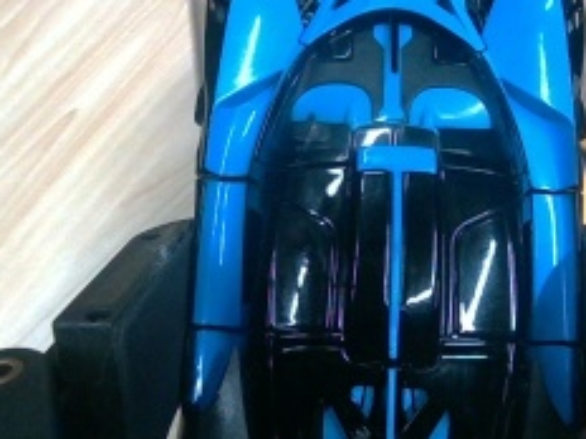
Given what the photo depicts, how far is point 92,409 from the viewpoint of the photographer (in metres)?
0.068

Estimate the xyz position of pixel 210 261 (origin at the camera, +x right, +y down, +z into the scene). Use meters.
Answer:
(-0.012, 0.006, 0.085)

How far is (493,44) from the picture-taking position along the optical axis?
8.6 centimetres

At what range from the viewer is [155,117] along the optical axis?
0.988ft

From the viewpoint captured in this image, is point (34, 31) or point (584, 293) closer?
point (584, 293)

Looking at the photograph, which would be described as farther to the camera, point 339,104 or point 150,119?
point 150,119

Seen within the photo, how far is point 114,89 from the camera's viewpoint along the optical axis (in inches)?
12.11

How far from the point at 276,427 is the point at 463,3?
0.072 meters

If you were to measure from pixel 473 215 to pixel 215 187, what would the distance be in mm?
40

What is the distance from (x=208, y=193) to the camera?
0.087m

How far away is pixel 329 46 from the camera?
89 mm

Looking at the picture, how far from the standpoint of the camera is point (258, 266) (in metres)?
0.083

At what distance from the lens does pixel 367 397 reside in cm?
7.6

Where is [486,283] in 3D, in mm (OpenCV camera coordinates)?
(28, 9, 79)

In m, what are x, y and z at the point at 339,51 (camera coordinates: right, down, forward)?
(0.008, -0.027, 0.088)

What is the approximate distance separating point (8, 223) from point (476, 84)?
0.878 feet

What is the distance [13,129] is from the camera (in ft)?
0.997

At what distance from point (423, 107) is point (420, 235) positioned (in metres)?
0.021

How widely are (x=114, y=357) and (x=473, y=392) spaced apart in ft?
0.159

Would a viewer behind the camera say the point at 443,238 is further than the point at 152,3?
No
